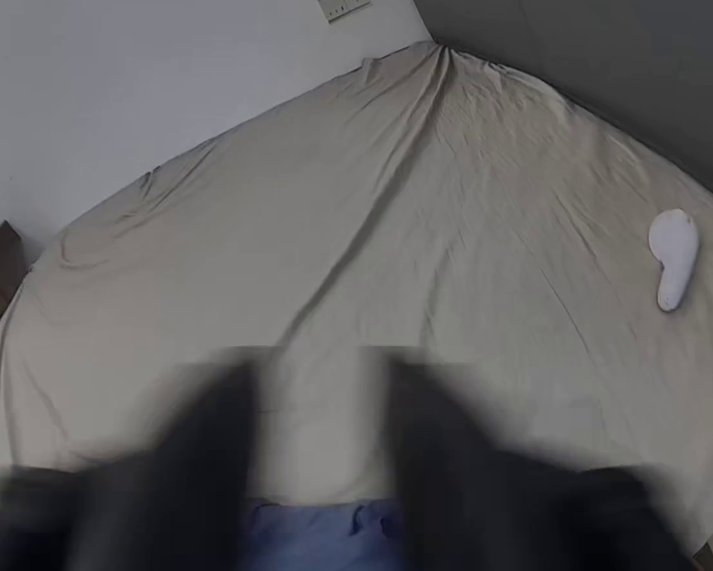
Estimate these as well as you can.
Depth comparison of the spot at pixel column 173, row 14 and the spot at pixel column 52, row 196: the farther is the spot at pixel column 52, row 196.
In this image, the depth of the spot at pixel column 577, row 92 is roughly 0.530 meters.
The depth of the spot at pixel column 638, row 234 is 0.373 meters.
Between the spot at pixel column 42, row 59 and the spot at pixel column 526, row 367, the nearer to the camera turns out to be the spot at pixel column 526, row 367.
